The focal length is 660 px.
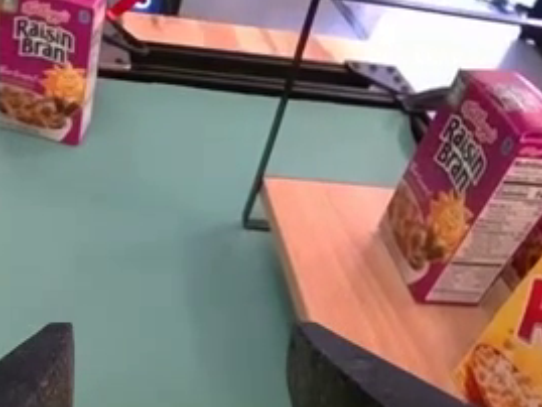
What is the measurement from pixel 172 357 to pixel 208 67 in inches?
14.89

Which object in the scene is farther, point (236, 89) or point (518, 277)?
point (236, 89)

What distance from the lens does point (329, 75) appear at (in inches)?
28.62

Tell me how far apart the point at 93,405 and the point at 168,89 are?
38.0 centimetres

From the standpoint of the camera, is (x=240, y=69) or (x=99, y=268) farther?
(x=240, y=69)

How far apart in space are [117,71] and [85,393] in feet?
1.23

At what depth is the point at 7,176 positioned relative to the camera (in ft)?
1.55

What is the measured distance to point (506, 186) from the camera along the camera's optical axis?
36.8 cm

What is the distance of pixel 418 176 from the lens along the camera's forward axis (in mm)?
431

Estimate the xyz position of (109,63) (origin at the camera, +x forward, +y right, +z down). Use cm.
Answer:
(62.7, -15.7, -13.6)

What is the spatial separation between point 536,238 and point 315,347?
0.38 m

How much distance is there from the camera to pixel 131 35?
2.158 feet

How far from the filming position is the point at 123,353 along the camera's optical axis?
377mm

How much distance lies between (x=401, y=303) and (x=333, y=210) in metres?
0.09

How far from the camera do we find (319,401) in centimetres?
9.4

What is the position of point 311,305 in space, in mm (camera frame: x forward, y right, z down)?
(393, 22, 60)

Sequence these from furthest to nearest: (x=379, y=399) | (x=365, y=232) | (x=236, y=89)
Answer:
(x=236, y=89), (x=365, y=232), (x=379, y=399)

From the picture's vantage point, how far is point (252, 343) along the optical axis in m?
0.41

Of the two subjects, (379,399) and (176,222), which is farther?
(176,222)

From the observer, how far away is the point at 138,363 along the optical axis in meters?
0.37

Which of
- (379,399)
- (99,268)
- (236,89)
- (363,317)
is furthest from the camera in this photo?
(236,89)

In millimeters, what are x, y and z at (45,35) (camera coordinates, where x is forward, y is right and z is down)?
(474, -168, -126)

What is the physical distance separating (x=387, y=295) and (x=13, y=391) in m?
0.36
